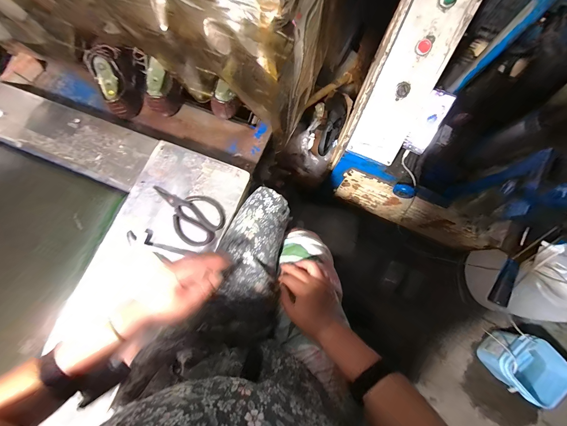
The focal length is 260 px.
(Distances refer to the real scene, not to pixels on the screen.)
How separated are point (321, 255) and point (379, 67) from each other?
478mm

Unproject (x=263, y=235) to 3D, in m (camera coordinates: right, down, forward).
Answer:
(-0.036, 0.042, 0.480)

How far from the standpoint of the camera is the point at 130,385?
42.5cm

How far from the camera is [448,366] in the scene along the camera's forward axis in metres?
1.21

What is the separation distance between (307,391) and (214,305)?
198 millimetres

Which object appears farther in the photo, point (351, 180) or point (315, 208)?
point (315, 208)

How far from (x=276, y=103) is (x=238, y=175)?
0.741ft

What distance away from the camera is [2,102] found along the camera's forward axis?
65.1 cm

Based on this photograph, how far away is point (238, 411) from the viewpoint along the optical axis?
269mm

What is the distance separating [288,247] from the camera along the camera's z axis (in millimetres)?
531

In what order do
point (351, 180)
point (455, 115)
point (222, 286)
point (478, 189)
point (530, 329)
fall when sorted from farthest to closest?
1. point (530, 329)
2. point (455, 115)
3. point (351, 180)
4. point (478, 189)
5. point (222, 286)

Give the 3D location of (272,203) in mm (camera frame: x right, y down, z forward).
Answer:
(-23, -19, 510)

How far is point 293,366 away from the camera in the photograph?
412 mm

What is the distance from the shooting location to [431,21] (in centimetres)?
55.4

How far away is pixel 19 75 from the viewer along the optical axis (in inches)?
26.05

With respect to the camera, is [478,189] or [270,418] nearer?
[270,418]

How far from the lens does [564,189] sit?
0.39 m

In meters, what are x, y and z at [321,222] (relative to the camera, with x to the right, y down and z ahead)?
(0.170, 0.043, 1.140)

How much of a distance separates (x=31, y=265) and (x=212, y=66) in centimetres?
57.8

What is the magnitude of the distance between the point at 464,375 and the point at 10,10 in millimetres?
2025

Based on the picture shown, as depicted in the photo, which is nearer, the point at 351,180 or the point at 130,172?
the point at 130,172

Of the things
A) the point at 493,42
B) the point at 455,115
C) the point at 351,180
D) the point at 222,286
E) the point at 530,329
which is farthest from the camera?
the point at 530,329

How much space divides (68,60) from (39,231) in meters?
0.47
